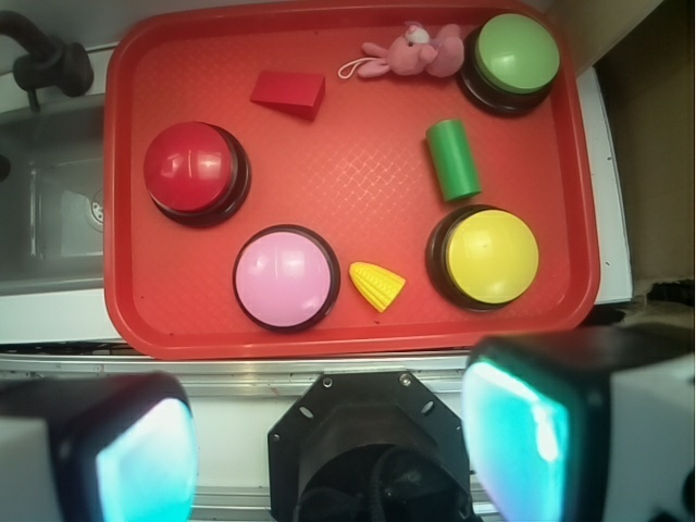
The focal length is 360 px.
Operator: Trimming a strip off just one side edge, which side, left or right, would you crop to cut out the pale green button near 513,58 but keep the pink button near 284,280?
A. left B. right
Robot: B
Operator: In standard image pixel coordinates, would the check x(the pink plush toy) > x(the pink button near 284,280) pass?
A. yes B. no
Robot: A
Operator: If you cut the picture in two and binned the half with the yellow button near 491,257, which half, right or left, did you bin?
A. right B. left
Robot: A
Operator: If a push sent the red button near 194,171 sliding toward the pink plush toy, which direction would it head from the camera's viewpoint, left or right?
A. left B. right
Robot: B
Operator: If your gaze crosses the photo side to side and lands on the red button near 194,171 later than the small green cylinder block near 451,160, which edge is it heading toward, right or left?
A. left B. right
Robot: A
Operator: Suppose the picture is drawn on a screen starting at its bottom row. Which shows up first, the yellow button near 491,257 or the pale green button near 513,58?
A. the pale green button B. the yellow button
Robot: B
